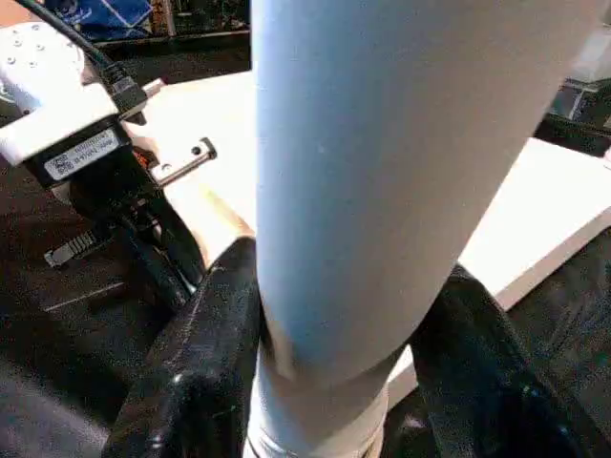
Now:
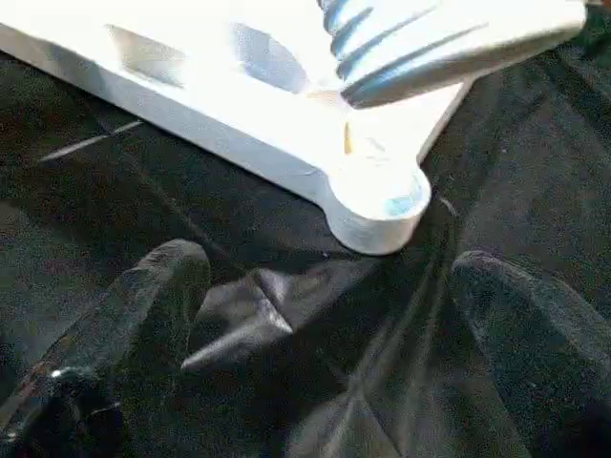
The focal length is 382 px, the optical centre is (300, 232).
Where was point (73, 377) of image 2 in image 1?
on the gripper
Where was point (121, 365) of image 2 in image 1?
on the gripper
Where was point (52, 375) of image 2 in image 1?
on the gripper
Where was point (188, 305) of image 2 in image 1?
on the gripper
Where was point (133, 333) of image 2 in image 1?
on the gripper
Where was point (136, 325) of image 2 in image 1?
on the gripper
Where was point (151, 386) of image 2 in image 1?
on the gripper
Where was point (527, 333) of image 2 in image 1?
on the gripper
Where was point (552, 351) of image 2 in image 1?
on the gripper
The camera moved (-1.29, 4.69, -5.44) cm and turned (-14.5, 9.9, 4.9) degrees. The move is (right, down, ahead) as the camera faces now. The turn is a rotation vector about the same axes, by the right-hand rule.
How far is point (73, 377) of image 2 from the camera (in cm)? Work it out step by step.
Same point in image 1: it moves with the camera, so can't triangulate
Depth ≈ 5.6 cm
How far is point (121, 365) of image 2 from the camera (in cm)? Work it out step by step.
Same point in image 1: it moves with the camera, so can't triangulate
Depth ≈ 6.2 cm
